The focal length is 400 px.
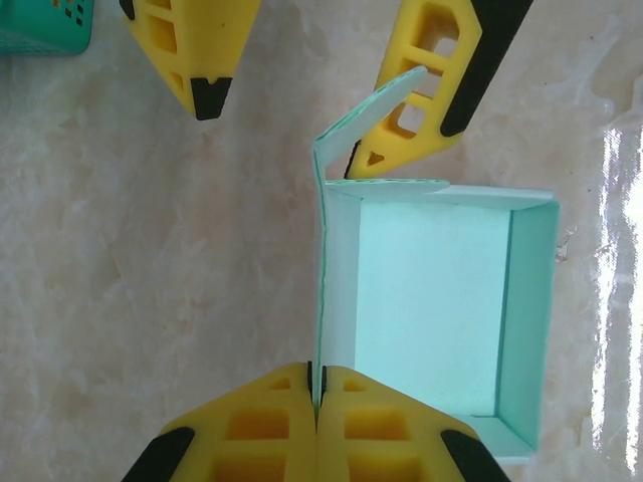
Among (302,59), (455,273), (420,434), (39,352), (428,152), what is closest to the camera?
(420,434)

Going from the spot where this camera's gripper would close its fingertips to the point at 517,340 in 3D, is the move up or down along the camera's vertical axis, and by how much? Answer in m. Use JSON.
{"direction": "down", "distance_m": 0.022}

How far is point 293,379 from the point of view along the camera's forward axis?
0.083m

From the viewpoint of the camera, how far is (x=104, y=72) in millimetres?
346

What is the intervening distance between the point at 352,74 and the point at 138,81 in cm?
18.6

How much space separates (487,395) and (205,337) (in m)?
0.212

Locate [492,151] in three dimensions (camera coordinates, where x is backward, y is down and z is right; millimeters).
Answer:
(-260, -62, 118)

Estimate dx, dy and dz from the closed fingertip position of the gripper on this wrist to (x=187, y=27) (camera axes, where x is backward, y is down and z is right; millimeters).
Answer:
(-23, -99, -39)

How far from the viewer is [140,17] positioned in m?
0.122

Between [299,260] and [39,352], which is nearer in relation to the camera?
[299,260]

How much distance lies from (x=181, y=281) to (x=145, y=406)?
114 millimetres

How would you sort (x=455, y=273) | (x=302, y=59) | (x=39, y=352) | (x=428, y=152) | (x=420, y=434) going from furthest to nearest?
(x=39, y=352) → (x=302, y=59) → (x=455, y=273) → (x=428, y=152) → (x=420, y=434)

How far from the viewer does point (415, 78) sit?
0.098 meters

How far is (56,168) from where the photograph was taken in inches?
14.23

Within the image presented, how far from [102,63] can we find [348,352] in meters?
0.324

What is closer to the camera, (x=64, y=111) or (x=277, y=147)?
(x=277, y=147)

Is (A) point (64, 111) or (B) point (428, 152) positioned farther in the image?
(A) point (64, 111)

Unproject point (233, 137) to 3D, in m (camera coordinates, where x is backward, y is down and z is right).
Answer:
(-0.312, -0.085, -0.064)

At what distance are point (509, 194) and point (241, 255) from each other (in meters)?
0.194

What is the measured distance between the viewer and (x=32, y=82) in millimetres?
368

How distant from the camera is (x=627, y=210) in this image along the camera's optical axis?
239 millimetres

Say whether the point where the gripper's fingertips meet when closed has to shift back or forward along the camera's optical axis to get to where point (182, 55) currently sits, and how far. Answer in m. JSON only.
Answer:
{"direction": "forward", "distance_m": 0.029}

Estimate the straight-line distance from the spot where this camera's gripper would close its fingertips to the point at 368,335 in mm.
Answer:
167

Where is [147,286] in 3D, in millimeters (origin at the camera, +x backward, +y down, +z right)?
(-335, 36, -143)

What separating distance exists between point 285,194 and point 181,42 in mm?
183

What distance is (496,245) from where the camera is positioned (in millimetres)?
242

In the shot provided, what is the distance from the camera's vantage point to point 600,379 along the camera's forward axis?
243 mm
